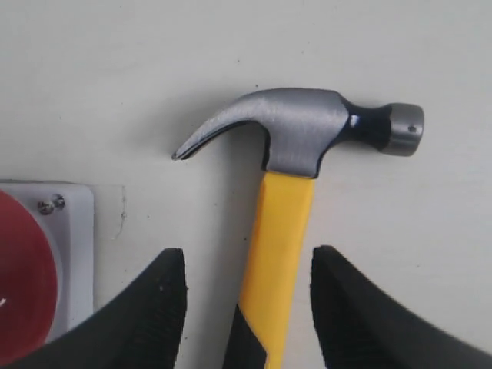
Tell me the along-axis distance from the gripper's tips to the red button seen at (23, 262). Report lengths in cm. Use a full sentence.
In the pointing direction, the distance still to close between the jaws and the red button seen at (23, 262) is 4 cm.

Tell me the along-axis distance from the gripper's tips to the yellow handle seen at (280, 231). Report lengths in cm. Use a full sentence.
In the pointing direction, the distance still to close between the jaws and the yellow handle seen at (280, 231) is 5 cm.

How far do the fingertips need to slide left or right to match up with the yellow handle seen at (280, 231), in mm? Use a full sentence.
The off-center distance of the yellow handle seen at (280, 231) from the gripper centerline is 16 mm to the right.

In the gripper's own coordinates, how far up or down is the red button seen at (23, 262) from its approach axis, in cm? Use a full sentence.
The gripper's vertical error to the red button seen at (23, 262), expressed in its own frame, is 2 cm down.

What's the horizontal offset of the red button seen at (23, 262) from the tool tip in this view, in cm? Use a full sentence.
The left-right offset of the red button seen at (23, 262) with respect to the end effector is 10 cm to the left.

